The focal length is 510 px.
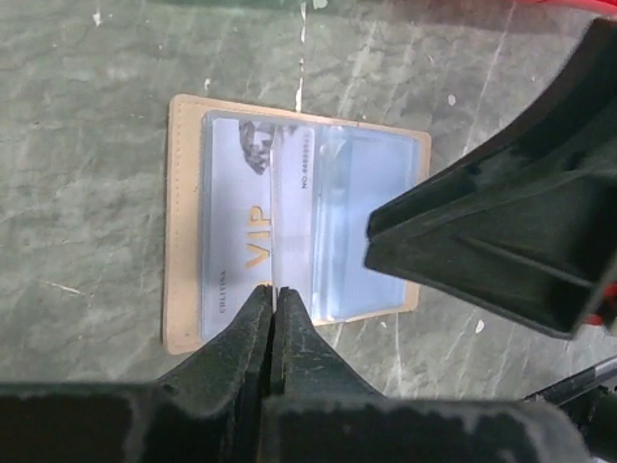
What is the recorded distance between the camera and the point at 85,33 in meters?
0.178

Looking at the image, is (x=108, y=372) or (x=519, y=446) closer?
(x=519, y=446)

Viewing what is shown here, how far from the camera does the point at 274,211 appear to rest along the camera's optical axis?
0.238 m

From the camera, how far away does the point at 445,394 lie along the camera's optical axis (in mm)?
347

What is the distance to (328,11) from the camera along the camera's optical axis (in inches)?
9.63

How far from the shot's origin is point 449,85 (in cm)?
31.0

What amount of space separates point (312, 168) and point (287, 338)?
0.158 m

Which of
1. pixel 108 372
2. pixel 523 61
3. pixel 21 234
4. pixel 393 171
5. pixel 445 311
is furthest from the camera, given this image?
pixel 523 61

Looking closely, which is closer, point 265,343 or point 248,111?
point 265,343

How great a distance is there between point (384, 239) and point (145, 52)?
0.115 meters

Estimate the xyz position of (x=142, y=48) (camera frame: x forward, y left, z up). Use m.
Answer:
(0.191, 0.062, 0.069)

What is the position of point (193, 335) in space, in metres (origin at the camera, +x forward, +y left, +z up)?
(0.218, 0.049, -0.045)

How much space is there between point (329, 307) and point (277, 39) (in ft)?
0.435

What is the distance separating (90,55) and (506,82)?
273mm

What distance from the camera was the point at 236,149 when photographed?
0.220m

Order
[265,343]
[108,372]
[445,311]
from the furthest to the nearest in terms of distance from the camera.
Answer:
[445,311], [108,372], [265,343]

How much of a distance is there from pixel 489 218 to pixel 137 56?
0.469ft

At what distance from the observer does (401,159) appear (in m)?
0.288

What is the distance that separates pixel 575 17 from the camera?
39.8cm

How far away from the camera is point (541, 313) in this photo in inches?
7.48

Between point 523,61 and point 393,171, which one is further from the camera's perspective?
point 523,61

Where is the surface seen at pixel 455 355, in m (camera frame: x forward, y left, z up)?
(0.349, -0.101, -0.085)

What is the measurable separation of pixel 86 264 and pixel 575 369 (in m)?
0.461
